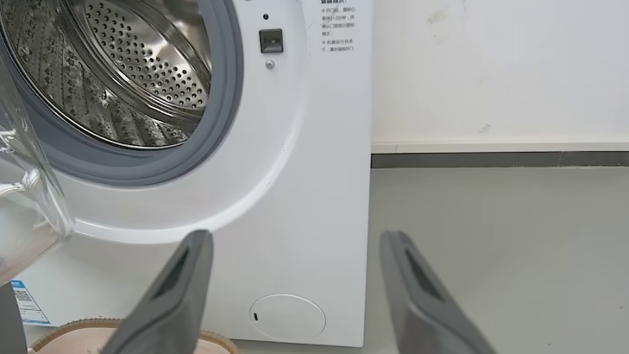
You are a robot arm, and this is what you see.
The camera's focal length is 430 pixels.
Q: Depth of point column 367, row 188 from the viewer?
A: 48.5cm.
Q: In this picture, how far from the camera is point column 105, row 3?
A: 78.7cm.
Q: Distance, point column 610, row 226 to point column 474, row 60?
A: 45.9cm.
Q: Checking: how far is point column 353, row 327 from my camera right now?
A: 62.2cm.
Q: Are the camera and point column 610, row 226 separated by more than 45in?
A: No.
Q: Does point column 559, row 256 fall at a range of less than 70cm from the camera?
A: No.
